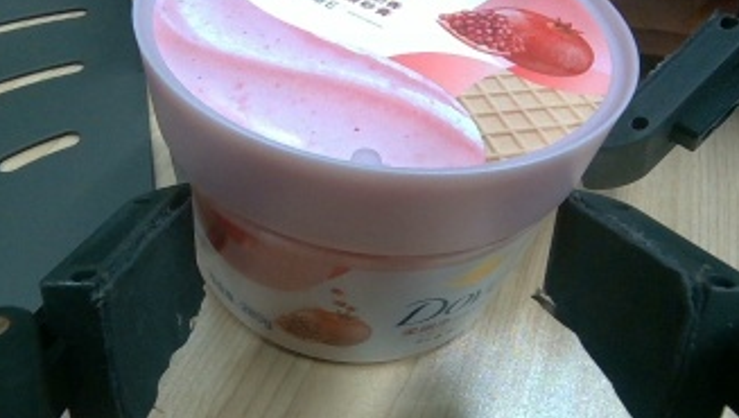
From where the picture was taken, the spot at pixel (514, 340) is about 5.3 inches away.
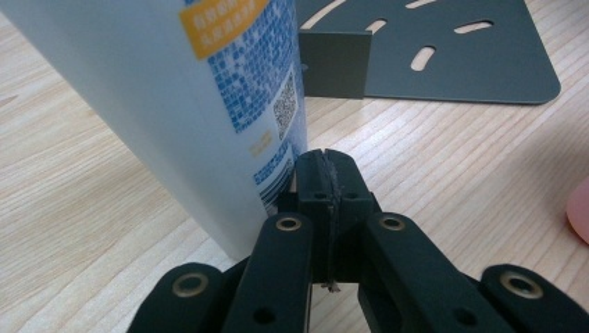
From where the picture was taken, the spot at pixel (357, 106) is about 6.5 inches away.
